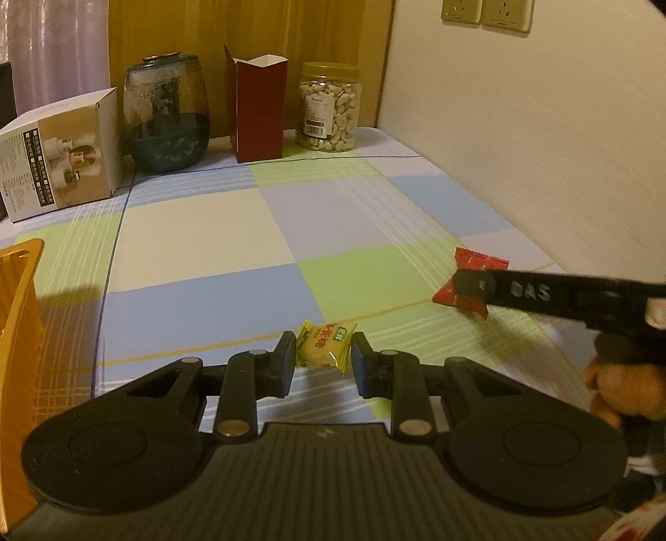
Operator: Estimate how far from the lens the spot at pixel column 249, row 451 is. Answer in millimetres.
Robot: I'd say 53 millimeters.
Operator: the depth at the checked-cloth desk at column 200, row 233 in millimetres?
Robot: 286 millimeters, roughly.
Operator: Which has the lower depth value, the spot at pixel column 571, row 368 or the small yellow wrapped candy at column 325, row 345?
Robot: The small yellow wrapped candy at column 325, row 345.
